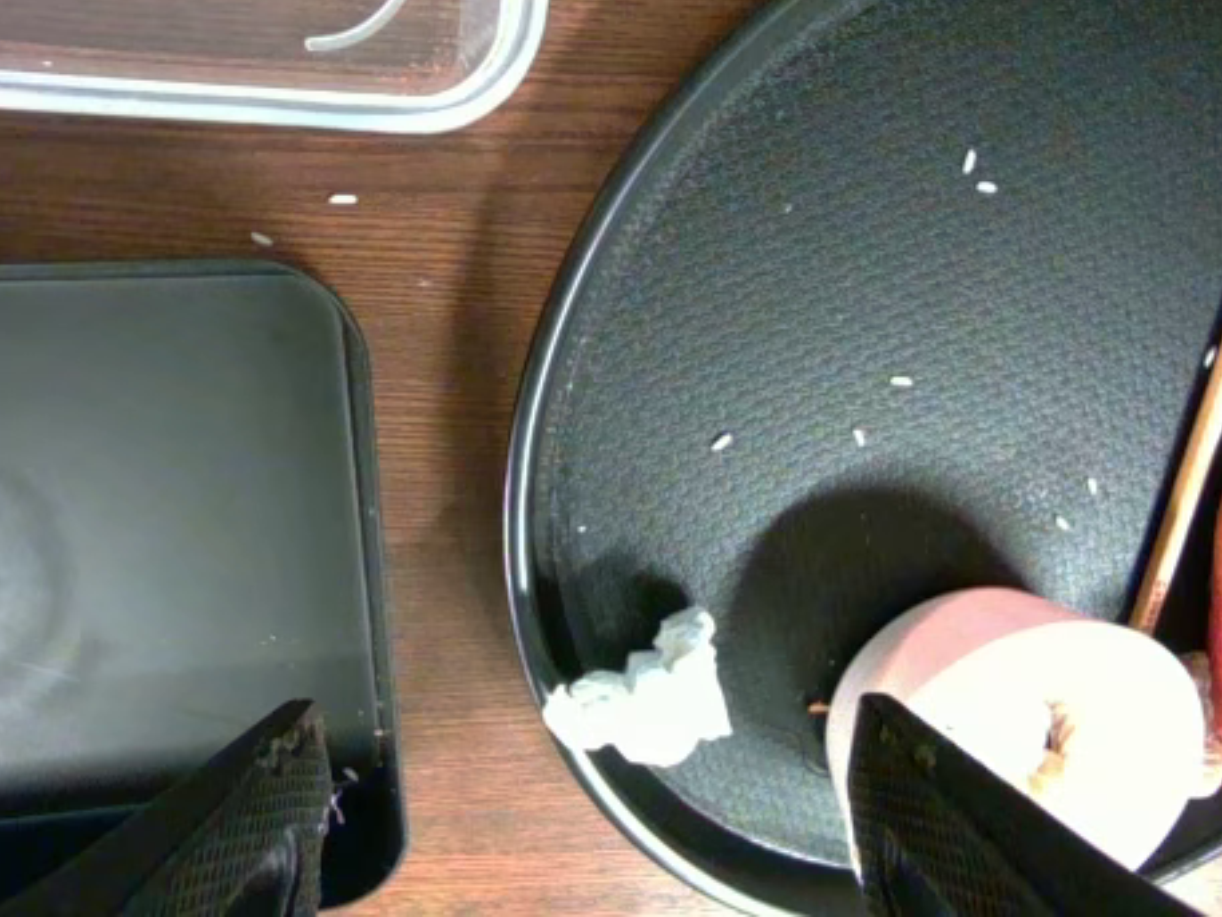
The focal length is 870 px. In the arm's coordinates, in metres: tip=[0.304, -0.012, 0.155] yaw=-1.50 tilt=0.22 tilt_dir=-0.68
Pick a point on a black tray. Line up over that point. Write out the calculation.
Black tray: at (798, 266)
Going straight down, the gripper lands at: (509, 405)
Error right in the image ~ 0.085 m
Error up in the image ~ 0.035 m
Image right, in the arm's axes = (cos(yaw), sin(yaw)) = (cos(-1.50), sin(-1.50)) = (0.071, -0.997)
Image up, in the arm's axes = (-sin(yaw), cos(yaw)) = (0.997, 0.071)
Move = error right * image right + error up * image up = 0.085 * (0.071, -0.997) + 0.035 * (0.997, 0.071) = (0.041, -0.082) m
Target = tip + move = (0.304, -0.012) + (0.041, -0.082) = (0.345, -0.094) m
Length of the move = sqrt(0.041**2 + (-0.082)**2) = 0.092 m
Lined up to begin with (within 0.02 m)? 0.092 >= 0.02, so no
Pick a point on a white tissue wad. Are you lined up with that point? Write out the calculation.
White tissue wad: at (643, 712)
Going straight down, the gripper lands at: (509, 405)
Error right in the image ~ 0.038 m
Error up in the image ~ -0.093 m
Image right, in the arm's axes = (cos(yaw), sin(yaw)) = (cos(-1.50), sin(-1.50)) = (0.071, -0.997)
Image up, in the arm's axes = (-sin(yaw), cos(yaw)) = (0.997, 0.071)
Move = error right * image right + error up * image up = 0.038 * (0.071, -0.997) + (-0.093) * (0.997, 0.071) = (-0.090, -0.044) m
Target = tip + move = (0.304, -0.012) + (-0.090, -0.044) = (0.214, -0.056) m
Length of the move = sqrt((-0.090)**2 + (-0.044)**2) = 0.100 m
Lined up (within 0.02 m)? 0.100 >= 0.02, so no
